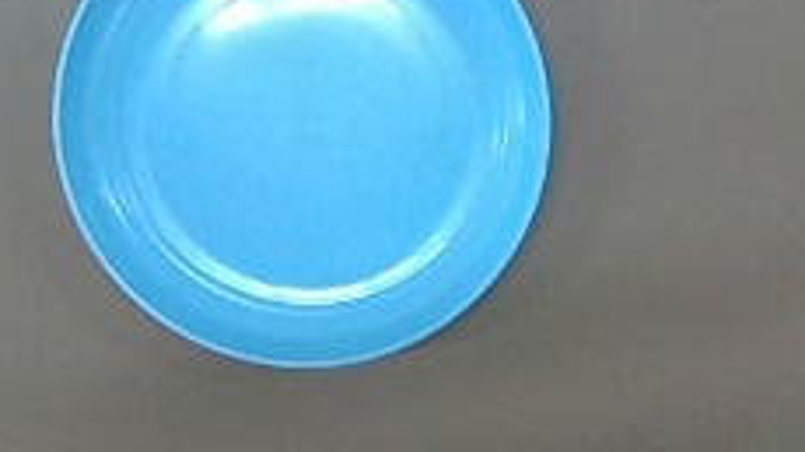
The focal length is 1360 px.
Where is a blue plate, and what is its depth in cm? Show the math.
Location: (302, 117)
Opposite edges: (54, 120), (554, 120)
Size in pixels = 554 - 54 = 500 px
Actual size ≈ 20.0 cm
Distance from the camera = focal length · actual size / size in pixels = 1360 · 20.0 / 500 = 54.4 cm
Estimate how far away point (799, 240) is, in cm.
58.1
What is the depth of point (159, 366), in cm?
58.0
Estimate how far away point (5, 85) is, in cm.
55.9
